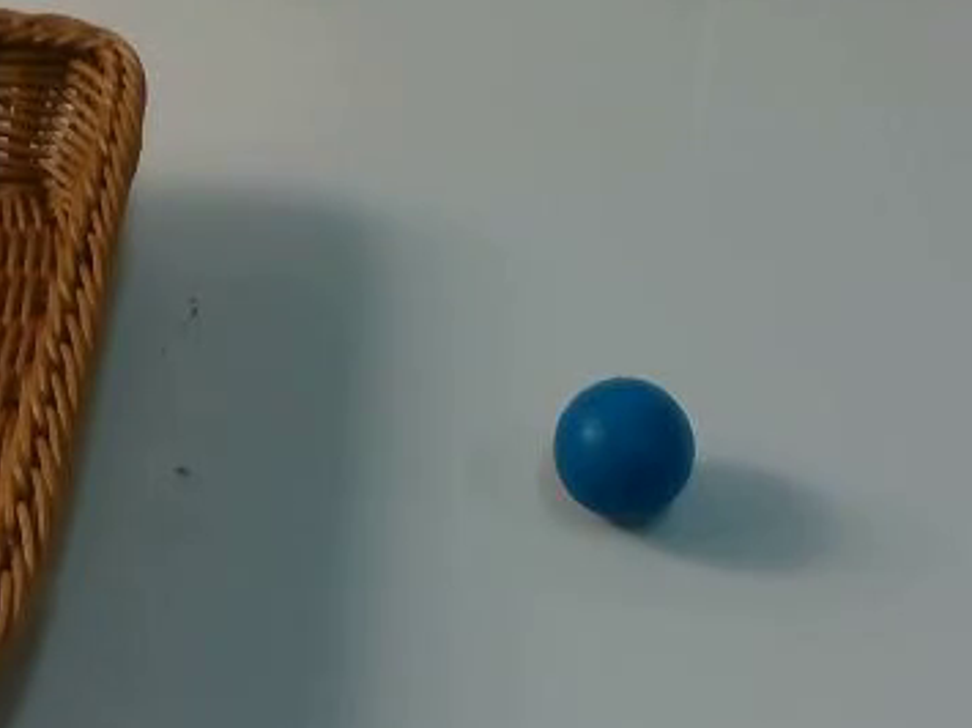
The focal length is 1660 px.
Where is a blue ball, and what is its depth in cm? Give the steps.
Pixel: (625, 436)
Edges: (574, 497), (673, 398)
Apparent size = √((673 − 574)² + (497 − 398)²) = 140 px
True size ≈ 4.1 cm
Distance from the camera = focal length × true size ÷ apparent size = 1660 × 4.1 ÷ 140 = 48.6 cm
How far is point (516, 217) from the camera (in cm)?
59.2
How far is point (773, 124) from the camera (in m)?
0.63
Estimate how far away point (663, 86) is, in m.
0.64
